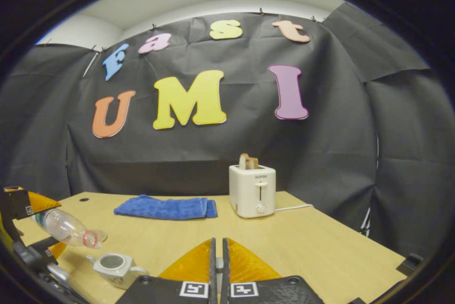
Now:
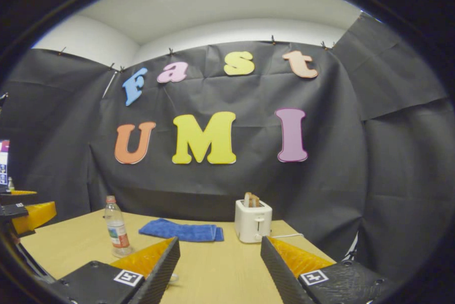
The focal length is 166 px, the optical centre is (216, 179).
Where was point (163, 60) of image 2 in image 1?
[145, 35]
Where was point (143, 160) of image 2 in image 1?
[122, 130]
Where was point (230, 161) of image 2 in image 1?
[219, 120]
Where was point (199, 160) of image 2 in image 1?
[183, 122]
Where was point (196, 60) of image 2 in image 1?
[180, 30]
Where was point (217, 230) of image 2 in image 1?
[208, 203]
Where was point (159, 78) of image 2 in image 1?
[141, 49]
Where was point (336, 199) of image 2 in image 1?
[345, 164]
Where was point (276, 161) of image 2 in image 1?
[273, 118]
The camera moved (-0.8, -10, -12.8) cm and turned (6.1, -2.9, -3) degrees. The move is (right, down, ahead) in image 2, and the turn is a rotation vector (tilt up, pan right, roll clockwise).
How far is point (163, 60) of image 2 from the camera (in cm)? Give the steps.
In image 1: (145, 35)
Lens distortion: too large to triangulate
Depth: about 95.9 cm
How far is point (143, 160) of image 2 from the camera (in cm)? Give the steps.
In image 1: (122, 130)
Lens distortion: too large to triangulate
Depth: about 92.1 cm
